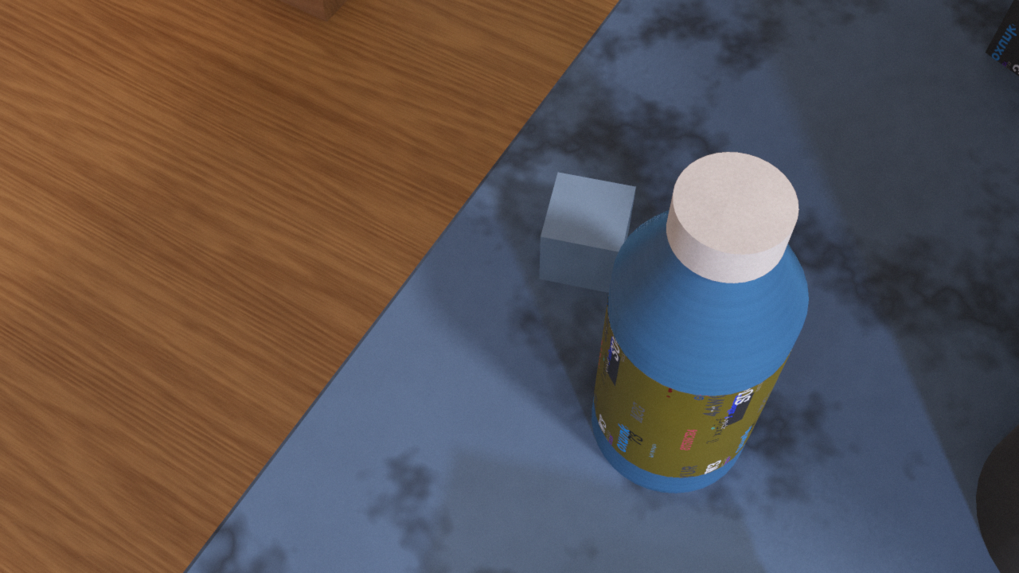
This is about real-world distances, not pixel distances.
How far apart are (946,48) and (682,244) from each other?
0.864 feet

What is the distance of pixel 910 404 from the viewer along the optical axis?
0.365 metres

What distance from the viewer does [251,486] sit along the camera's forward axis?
1.157ft

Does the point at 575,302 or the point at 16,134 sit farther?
the point at 16,134

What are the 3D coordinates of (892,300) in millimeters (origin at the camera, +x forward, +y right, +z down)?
(387, 142, 5)

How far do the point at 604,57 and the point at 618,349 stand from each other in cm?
19.5

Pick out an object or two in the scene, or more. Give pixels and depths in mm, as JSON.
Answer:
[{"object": "block", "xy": [584, 231], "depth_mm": 369}]

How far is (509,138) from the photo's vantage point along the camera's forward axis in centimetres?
134.1

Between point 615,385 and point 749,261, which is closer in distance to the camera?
point 749,261

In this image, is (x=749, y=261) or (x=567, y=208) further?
(x=567, y=208)

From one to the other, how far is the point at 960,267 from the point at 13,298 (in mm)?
1122

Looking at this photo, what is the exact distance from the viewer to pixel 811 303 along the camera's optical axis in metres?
0.386

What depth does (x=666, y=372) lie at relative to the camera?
27.8 cm

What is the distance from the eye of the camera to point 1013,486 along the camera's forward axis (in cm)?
31.9

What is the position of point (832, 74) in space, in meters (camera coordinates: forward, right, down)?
(0.443, 0.137, -0.090)

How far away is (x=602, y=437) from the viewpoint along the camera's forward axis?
0.348m

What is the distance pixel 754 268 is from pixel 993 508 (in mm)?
147

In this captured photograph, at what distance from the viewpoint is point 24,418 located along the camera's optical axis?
1148 millimetres
